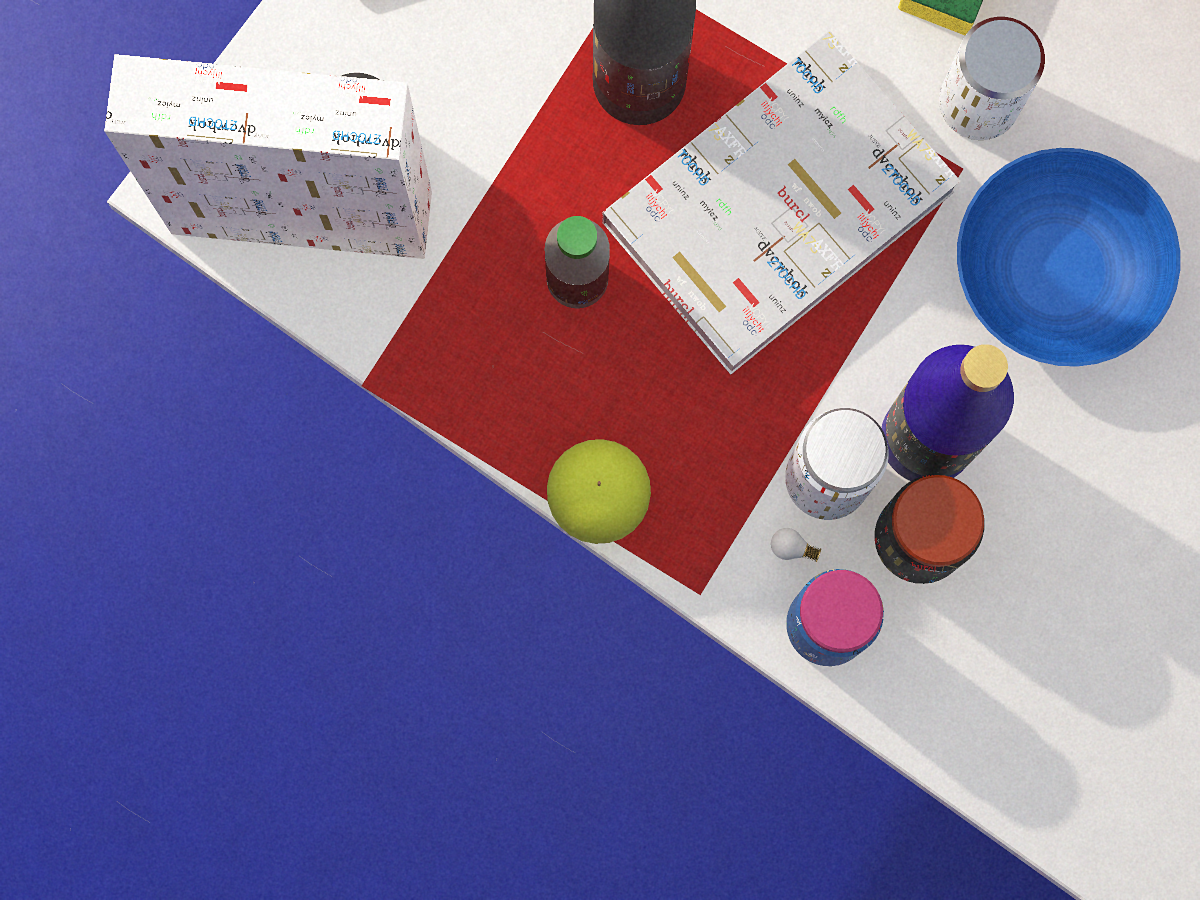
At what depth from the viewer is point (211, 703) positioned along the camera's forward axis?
2.838 m

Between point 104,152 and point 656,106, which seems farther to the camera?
point 104,152

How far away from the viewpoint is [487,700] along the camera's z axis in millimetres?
2840

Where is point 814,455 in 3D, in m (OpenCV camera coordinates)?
(0.158, 0.004, 1.919)

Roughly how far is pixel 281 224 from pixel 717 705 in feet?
3.304

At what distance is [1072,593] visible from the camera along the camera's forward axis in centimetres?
205.4

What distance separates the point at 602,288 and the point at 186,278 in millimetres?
972

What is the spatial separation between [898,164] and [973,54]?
0.383 feet

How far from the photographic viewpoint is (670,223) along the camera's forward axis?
6.762ft

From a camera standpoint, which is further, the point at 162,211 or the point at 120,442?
the point at 120,442

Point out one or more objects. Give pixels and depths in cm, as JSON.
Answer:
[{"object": "jar", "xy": [836, 463], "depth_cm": 191.8}]

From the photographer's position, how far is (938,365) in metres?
1.866

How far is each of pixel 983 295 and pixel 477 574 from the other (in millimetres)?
942

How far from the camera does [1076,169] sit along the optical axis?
207.5 cm

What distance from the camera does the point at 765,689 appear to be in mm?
2844

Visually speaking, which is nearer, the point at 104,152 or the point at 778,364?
the point at 778,364

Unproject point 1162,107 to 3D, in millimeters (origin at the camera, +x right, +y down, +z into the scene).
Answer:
(456, -278, 2117)

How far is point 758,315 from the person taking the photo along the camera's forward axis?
6.726 ft
